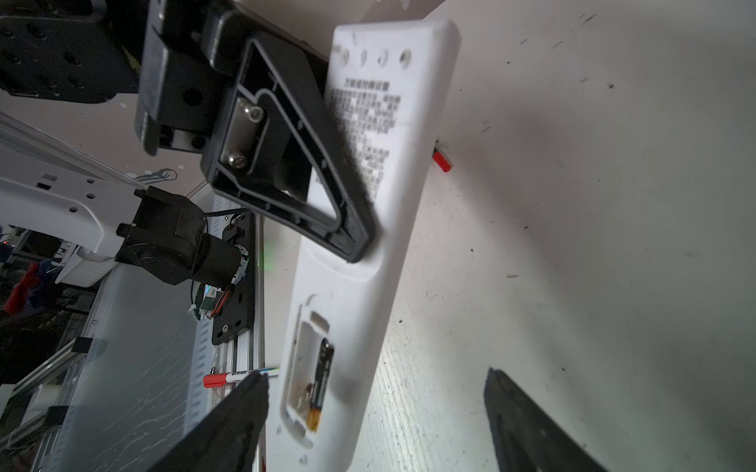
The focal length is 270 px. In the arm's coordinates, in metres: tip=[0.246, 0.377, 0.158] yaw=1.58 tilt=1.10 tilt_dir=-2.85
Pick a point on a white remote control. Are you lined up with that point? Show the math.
White remote control: pixel (392, 61)
Spot straight below the gripper: (466, 395)
Gap right in the image ~ 0.035 m (measured in the arm's xy plane; from this camera angle, the point appears left of the landing spot)
Gap up in the image ~ 0.083 m
Image right, in the arm's axes = (cos(yaw), sin(yaw)) = (cos(1.58), sin(1.58)) = (-0.009, 1.000)
Image up, in the arm's axes = (-sin(yaw), cos(yaw)) = (-1.000, -0.009)
Move = gap right * image right + gap up * image up = 0.035 * (-0.009, 1.000) + 0.083 * (-1.000, -0.009) = (-0.083, 0.034) m
Goal = tip + move = (0.246, 0.377) + (-0.083, 0.034) = (0.163, 0.411) m
Length of the move = sqrt((-0.083)**2 + 0.034**2) = 0.090 m
Lined up (within 0.02 m)? 0.090 >= 0.02, so no
